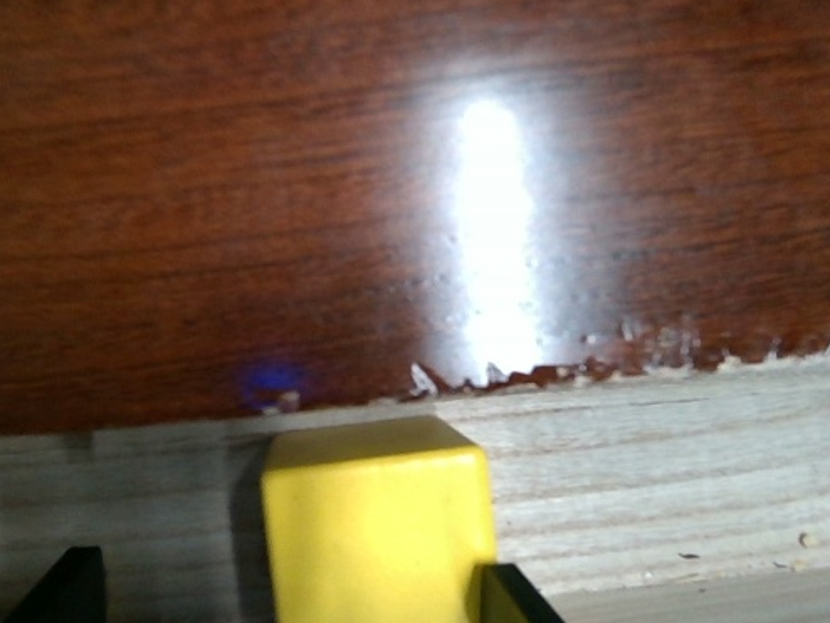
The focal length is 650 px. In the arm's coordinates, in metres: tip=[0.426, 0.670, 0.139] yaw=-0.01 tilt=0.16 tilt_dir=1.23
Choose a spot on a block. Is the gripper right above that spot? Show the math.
Block: pixel (382, 546)
Spot straight below the gripper: (300, 568)
Offset right in the image: about 0.019 m
Offset up in the image: about 0.010 m
Image right, in the arm's axes = (cos(yaw), sin(yaw)) = (cos(-0.01), sin(-0.01)) = (1.000, -0.010)
Image up, in the arm's axes = (-sin(yaw), cos(yaw)) = (0.010, 1.000)
Move = offset right * image right + offset up * image up = 0.019 * (1.000, -0.010) + 0.010 * (0.010, 1.000) = (0.019, 0.010) m
Target = tip + move = (0.426, 0.670) + (0.019, 0.010) = (0.445, 0.680) m
Length of the move = sqrt(0.019^2 + 0.010^2) = 0.021 m
Lined up (within 0.02 m)? 0.021 >= 0.02, so no
